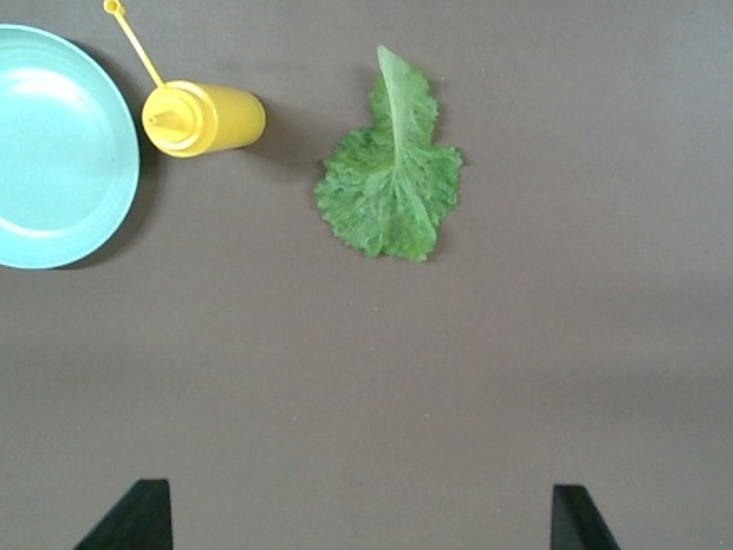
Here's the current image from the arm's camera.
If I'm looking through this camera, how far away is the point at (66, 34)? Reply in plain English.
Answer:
The point at (66, 34) has a depth from the camera of 54.7 cm.
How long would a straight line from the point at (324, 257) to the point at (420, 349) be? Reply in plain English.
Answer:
The actual distance between the point at (324, 257) and the point at (420, 349) is close to 11.9 cm.
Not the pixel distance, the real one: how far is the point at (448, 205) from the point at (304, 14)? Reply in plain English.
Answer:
The direct distance between the point at (448, 205) and the point at (304, 14) works out to 19.6 cm.
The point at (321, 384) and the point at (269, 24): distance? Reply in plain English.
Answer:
The straight-line distance between the point at (321, 384) and the point at (269, 24) is 31.5 cm.
